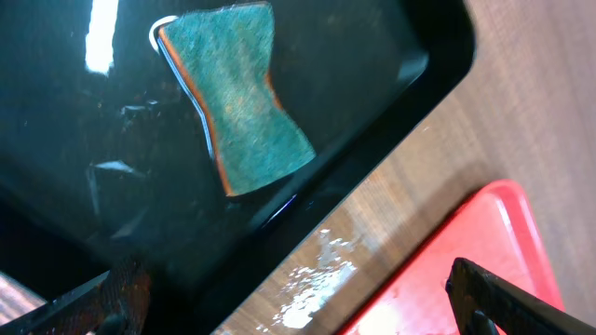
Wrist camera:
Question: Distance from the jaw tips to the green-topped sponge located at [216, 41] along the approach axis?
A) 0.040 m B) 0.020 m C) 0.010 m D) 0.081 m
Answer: D)

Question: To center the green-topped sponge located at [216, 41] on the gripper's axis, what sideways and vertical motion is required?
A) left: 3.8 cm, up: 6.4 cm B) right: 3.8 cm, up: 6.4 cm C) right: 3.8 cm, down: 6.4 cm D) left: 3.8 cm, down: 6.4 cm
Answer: A)

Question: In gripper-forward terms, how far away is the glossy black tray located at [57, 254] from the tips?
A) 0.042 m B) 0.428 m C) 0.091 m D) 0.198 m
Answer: A)

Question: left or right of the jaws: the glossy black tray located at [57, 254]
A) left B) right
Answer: A)

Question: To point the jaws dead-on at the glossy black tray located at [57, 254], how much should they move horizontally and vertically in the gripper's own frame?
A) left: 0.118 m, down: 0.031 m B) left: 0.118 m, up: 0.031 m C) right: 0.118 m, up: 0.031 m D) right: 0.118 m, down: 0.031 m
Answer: A)

